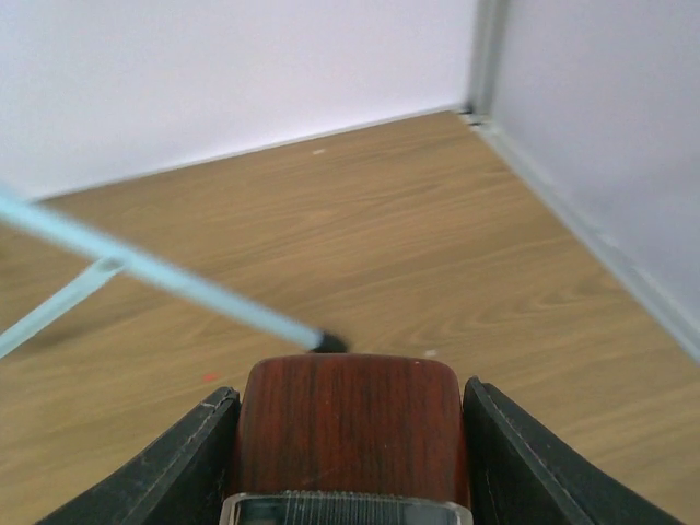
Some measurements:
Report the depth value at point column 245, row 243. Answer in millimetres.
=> It's roughly 390mm from the lens.
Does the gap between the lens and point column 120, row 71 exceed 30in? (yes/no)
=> no
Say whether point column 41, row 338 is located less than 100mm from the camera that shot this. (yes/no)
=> no
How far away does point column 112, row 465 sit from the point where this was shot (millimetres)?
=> Maybe 263mm.
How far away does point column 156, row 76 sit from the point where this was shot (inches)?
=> I'd estimate 17.2in.
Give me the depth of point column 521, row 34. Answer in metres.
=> Roughly 0.439m.
